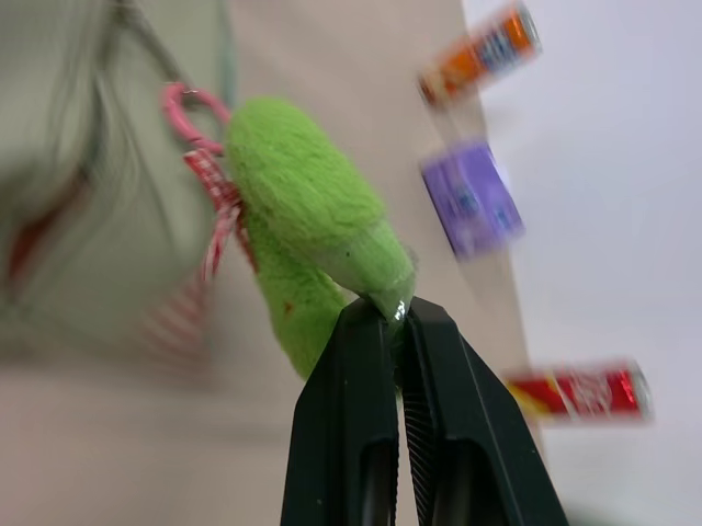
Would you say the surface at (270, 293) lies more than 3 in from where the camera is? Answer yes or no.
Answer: yes
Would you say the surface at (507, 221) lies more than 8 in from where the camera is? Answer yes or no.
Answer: yes
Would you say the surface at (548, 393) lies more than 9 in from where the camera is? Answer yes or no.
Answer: yes
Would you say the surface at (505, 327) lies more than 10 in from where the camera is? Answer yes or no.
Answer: yes
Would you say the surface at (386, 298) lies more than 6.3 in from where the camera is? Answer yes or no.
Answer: no
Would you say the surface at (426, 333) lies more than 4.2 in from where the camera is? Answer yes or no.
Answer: no
